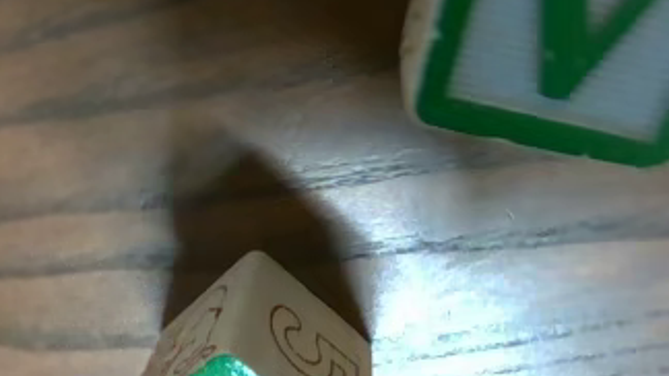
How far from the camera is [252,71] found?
10.6 cm

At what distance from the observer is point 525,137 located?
0.076 metres

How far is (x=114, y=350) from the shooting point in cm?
12.9

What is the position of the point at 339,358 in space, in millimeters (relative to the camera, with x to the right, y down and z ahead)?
(1, 28, 111)

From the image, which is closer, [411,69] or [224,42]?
[411,69]

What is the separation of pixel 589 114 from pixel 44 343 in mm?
109

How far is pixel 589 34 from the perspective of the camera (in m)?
0.072

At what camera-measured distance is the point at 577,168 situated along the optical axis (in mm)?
109

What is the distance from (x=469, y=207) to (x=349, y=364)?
33 millimetres

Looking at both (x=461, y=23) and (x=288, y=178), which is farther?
(x=288, y=178)

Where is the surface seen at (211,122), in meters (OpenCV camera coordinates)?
(-0.020, -0.011, 0.109)

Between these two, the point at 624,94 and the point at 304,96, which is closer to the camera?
the point at 624,94

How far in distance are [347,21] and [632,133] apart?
1.75 inches

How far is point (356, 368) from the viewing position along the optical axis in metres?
0.113

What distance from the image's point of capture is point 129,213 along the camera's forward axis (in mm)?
117

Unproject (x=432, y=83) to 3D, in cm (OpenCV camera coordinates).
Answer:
(1.0, -1.1, 7.4)

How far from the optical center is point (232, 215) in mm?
116

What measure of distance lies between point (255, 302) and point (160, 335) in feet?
0.108

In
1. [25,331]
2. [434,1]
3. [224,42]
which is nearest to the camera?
[434,1]

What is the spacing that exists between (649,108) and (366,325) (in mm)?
65

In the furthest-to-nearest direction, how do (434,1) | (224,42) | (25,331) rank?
(25,331), (224,42), (434,1)

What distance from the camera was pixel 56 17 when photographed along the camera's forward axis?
10.4 cm

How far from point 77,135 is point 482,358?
82 millimetres
